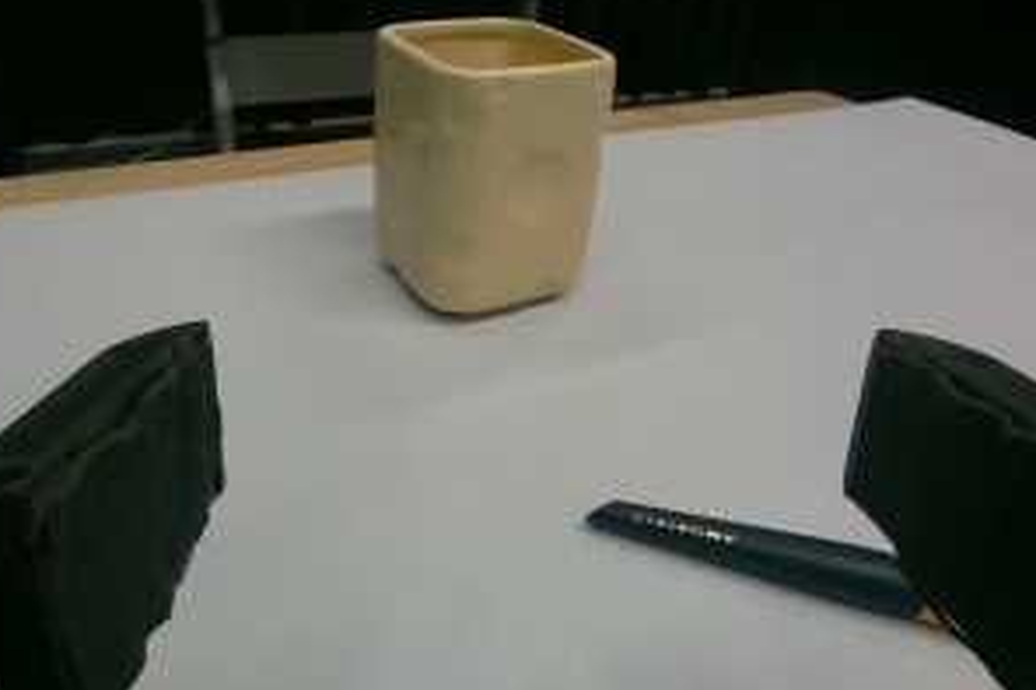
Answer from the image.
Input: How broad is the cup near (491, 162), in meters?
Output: 0.099 meters
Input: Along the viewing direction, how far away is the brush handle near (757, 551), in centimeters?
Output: 23.2 centimeters
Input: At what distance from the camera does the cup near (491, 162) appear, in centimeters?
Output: 29.8 centimeters
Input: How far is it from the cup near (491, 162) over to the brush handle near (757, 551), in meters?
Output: 0.169 meters
